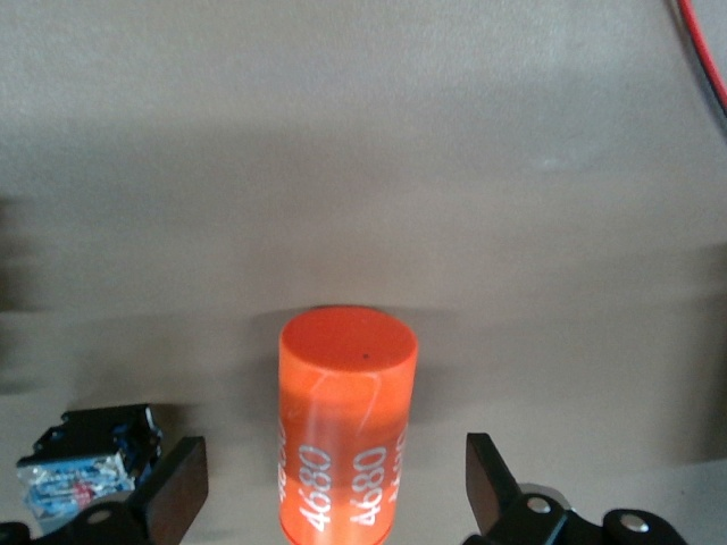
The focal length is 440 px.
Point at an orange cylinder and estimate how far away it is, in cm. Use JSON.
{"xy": [347, 357], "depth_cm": 13.5}
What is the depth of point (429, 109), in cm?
14.3
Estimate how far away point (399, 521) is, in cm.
21.3
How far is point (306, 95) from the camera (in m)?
0.138
